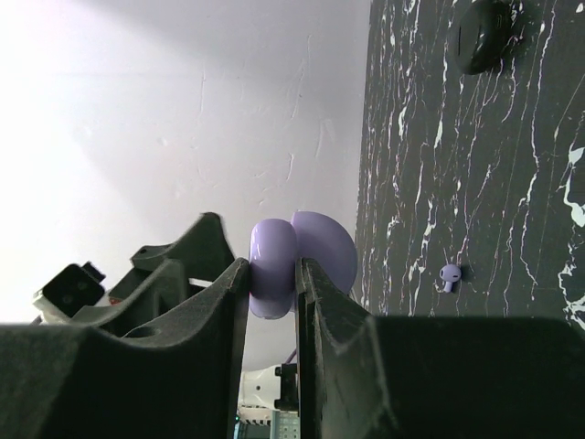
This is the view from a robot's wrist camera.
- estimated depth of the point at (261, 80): 71 centimeters
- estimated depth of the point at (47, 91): 71 centimeters
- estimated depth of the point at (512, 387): 3 centimeters
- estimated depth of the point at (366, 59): 68 centimeters
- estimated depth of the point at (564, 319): 18 centimeters
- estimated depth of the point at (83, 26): 68 centimeters
